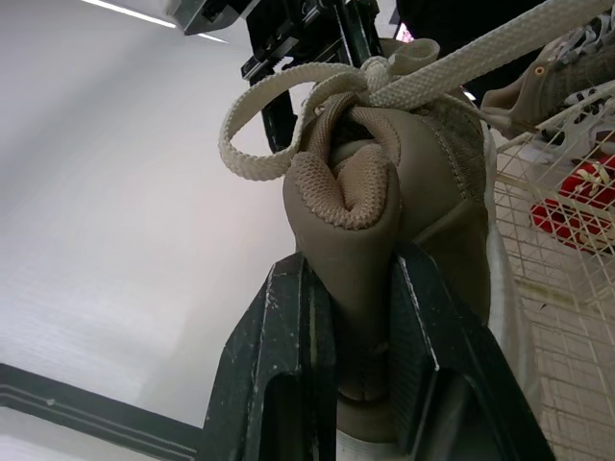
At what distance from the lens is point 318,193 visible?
7.4 centimetres

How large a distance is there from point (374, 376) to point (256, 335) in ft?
0.101

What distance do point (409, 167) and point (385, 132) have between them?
0.012 m

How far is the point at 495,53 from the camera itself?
10.0 centimetres

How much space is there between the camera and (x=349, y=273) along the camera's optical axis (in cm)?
7.1

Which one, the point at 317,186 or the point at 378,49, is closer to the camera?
the point at 317,186

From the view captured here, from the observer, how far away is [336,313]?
2.99 inches

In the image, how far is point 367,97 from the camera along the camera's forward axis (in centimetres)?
11.1

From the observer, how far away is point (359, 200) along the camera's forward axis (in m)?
0.073

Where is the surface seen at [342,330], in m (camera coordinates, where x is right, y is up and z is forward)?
(0.007, -0.021, 0.077)

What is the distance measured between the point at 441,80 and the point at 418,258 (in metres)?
0.058

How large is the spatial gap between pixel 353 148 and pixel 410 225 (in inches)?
0.95

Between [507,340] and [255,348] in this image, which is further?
[507,340]

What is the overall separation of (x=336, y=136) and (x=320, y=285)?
47 mm

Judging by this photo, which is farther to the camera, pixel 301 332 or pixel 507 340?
pixel 507 340

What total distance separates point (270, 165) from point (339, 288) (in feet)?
0.137

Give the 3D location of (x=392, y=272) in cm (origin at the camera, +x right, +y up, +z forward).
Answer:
(1.6, -0.8, 7.3)

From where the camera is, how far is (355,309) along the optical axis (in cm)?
7.4

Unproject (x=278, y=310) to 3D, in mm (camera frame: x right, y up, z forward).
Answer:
(-5, -14, 67)

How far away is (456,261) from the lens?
3.84 inches

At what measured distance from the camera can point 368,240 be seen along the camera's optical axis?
68 mm
